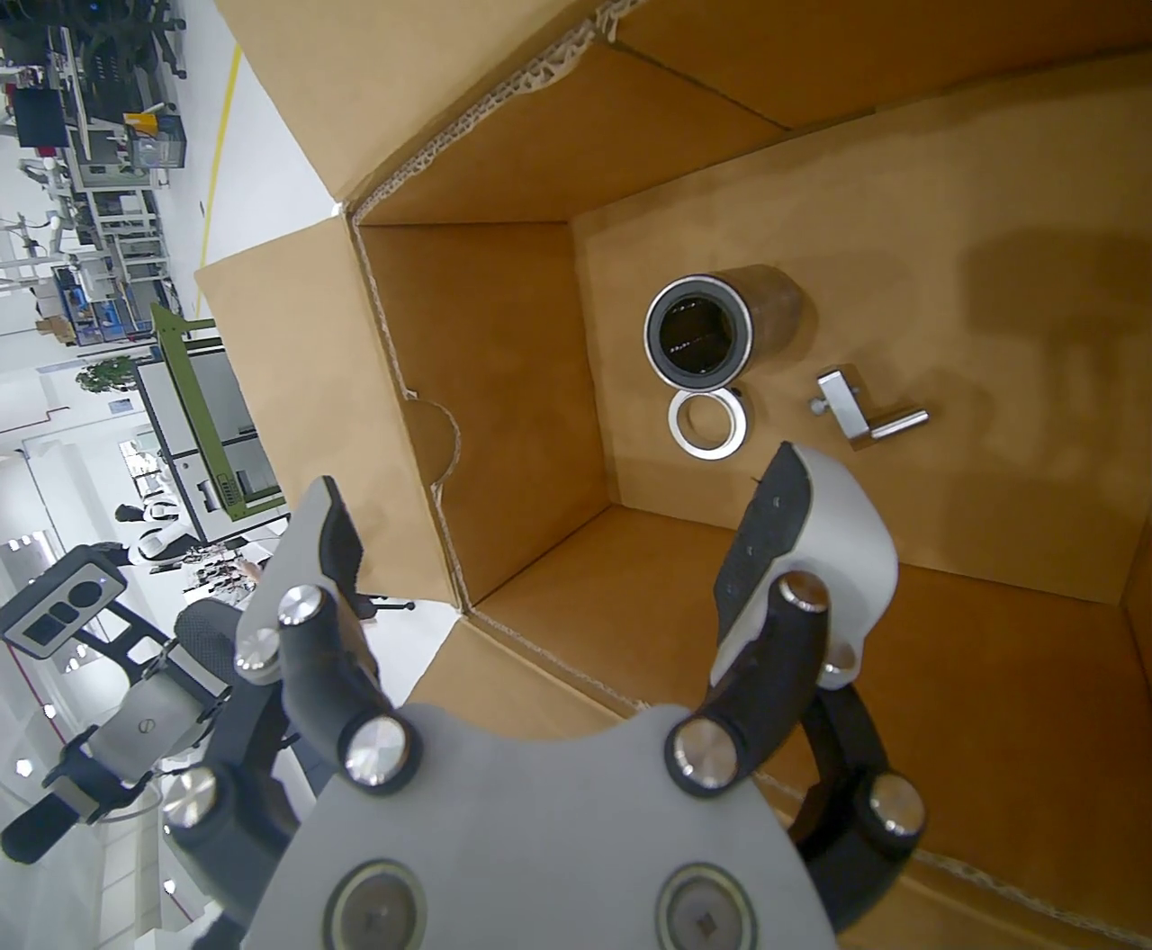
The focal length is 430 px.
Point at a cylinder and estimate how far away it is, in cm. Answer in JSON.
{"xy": [706, 327], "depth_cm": 19.7}
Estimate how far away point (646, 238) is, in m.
0.258
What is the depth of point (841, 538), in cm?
7.6
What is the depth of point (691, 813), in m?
0.051
